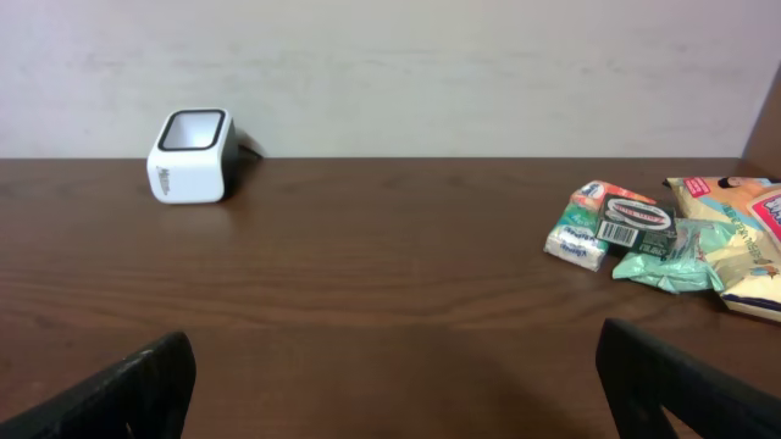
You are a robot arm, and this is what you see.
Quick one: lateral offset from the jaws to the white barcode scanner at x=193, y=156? left 23 cm
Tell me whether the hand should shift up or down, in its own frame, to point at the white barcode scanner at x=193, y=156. down
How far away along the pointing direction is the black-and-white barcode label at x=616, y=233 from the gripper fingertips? 26 cm
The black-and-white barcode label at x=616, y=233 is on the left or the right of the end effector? right
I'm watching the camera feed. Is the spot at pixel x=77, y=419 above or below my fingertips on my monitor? below
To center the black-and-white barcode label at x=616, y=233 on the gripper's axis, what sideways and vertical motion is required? right 21 cm; down 10 cm
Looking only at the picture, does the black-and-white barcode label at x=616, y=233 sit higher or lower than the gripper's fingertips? higher
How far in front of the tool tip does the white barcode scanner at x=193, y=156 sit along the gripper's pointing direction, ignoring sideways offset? 38 cm
